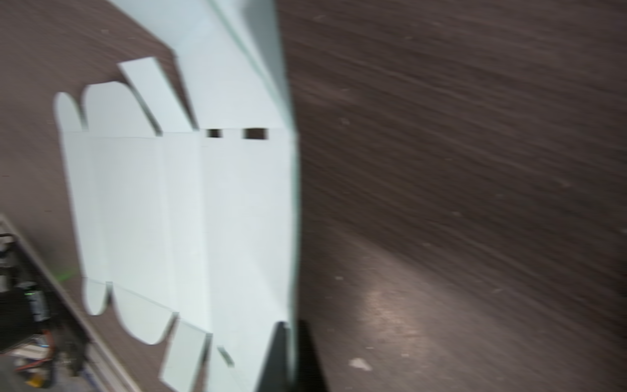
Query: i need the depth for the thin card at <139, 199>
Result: 18.3 centimeters or so.
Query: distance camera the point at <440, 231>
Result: Approximately 12.5 centimeters.
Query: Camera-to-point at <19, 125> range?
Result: 26.9 centimeters from the camera.
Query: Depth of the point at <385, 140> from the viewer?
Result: Its depth is about 12.8 centimeters.
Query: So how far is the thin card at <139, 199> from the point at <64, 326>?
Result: I get 23.3 centimeters.
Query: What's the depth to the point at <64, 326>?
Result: 26.8 centimeters from the camera.
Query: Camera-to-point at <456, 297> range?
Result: Approximately 12.6 centimeters.
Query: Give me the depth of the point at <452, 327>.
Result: Roughly 12.8 centimeters.
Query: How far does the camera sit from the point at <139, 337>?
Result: Around 22.2 centimeters.
